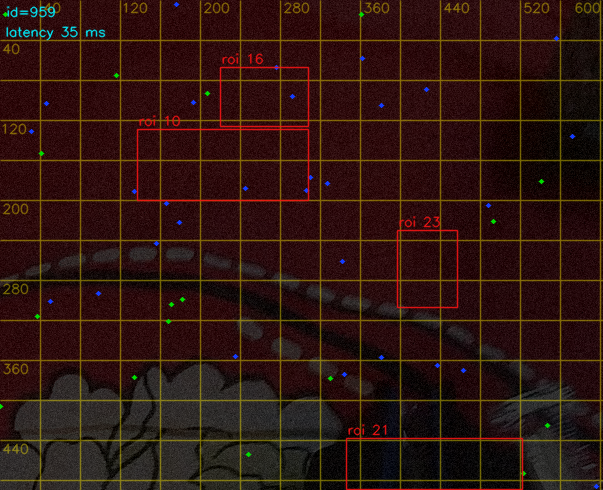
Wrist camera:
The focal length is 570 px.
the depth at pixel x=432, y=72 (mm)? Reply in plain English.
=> The z-distance from the camera to pixel x=432, y=72 is 198 millimeters.
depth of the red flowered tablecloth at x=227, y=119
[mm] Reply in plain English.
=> Relative to the camera, the red flowered tablecloth at x=227, y=119 sits at a depth of 170 millimeters.
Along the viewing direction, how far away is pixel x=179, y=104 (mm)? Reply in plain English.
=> The depth at pixel x=179, y=104 is 171 millimeters.
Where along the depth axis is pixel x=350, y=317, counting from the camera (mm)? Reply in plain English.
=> The range from the camera to pixel x=350, y=317 is 137 millimeters.
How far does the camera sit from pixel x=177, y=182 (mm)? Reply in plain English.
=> The z-distance from the camera to pixel x=177, y=182 is 154 millimeters.
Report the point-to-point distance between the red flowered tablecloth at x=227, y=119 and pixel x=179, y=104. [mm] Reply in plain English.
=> Measured in 3D, the distance from the red flowered tablecloth at x=227, y=119 to pixel x=179, y=104 is 17 millimeters.
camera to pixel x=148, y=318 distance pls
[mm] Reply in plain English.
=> The depth at pixel x=148, y=318 is 130 millimeters.
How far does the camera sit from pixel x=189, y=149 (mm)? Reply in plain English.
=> Relative to the camera, pixel x=189, y=149 sits at a depth of 161 millimeters.
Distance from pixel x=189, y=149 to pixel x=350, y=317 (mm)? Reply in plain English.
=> Between pixel x=350, y=317 and pixel x=189, y=149, the distance is 67 millimeters.
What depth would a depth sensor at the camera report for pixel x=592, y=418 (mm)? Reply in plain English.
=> The distance between the lens and pixel x=592, y=418 is 127 millimeters.
